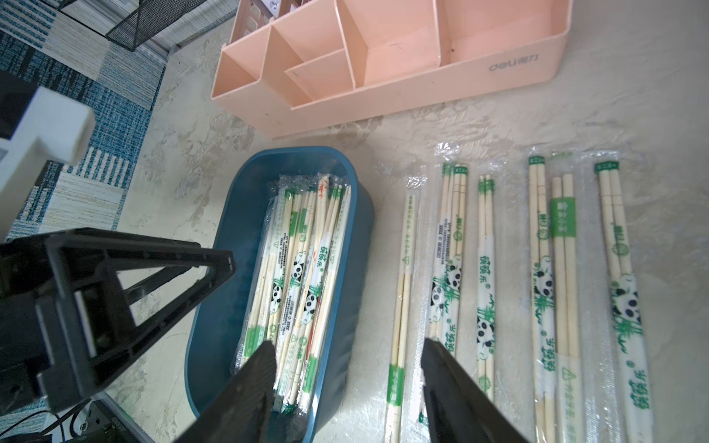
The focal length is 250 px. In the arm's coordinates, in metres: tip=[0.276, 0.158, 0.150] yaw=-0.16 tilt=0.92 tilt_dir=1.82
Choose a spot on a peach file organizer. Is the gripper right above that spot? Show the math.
Peach file organizer: at (348, 60)
Going straight down, the gripper lands at: (425, 338)
Error right in the picture ≈ -0.035 m
Error up in the picture ≈ 0.229 m
Picture right, in the arm's axes = (cos(yaw), sin(yaw)) = (cos(-0.16), sin(-0.16)) = (0.987, -0.159)
Picture up, in the arm's axes = (-sin(yaw), cos(yaw)) = (0.159, 0.987)
Move = error right × picture right + error up × picture up = -0.035 × (0.987, -0.159) + 0.229 × (0.159, 0.987) = (0.002, 0.232) m
Goal = tip + move = (0.276, 0.158) + (0.002, 0.232) = (0.278, 0.390) m
Length of the move = √(0.002² + 0.232²) = 0.232 m
Lined up (within 0.02 m)? 0.232 ≥ 0.02, so no
